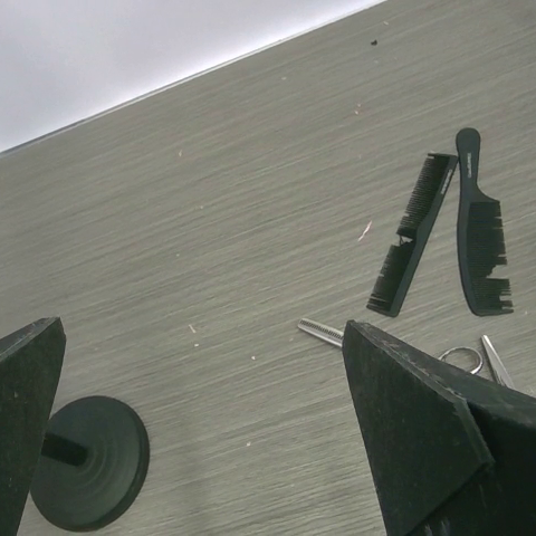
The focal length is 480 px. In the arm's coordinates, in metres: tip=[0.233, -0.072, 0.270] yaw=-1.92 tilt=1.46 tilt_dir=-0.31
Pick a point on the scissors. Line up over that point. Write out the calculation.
Scissors: at (327, 334)
Going straight down, the gripper lands at: (309, 480)
Gap right in the image ≈ 0.028 m
Gap up in the image ≈ 0.112 m
Image right, in the arm's axes = (cos(yaw), sin(yaw)) = (cos(-1.92), sin(-1.92)) = (-0.342, -0.940)
Image up, in the arm's axes = (-sin(yaw), cos(yaw)) = (0.940, -0.342)
Move = gap right × image right + gap up × image up = 0.028 × (-0.342, -0.940) + 0.112 × (0.940, -0.342) = (0.096, -0.065) m
Goal = tip + move = (0.233, -0.072) + (0.096, -0.065) = (0.329, -0.137) m
Distance to move = √(0.096² + (-0.065)²) = 0.116 m
Lined up before the move (within 0.02 m)? 0.116 ≥ 0.02, so no
